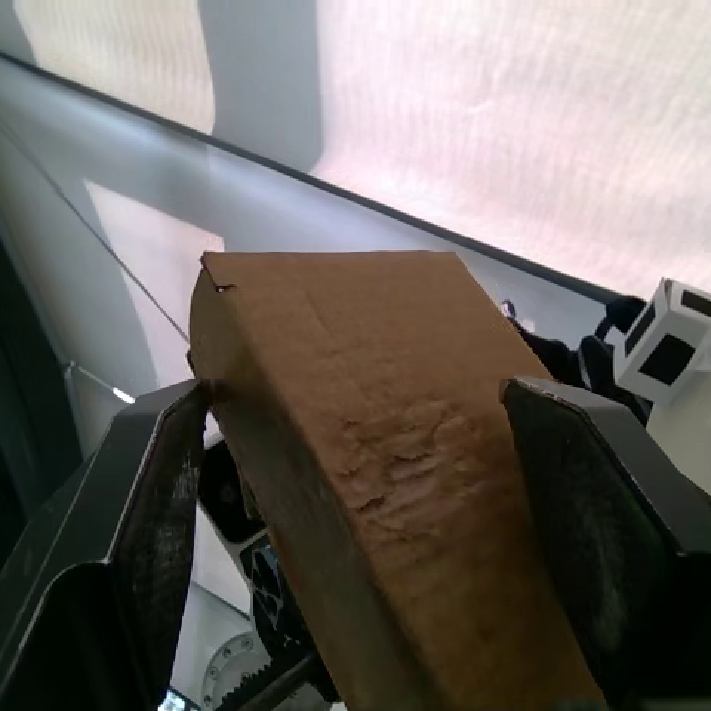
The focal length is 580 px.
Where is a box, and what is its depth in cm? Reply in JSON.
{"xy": [652, 359], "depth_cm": 63.5}
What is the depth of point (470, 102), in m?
0.90
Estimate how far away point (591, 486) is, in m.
0.07
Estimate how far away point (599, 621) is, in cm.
7.2
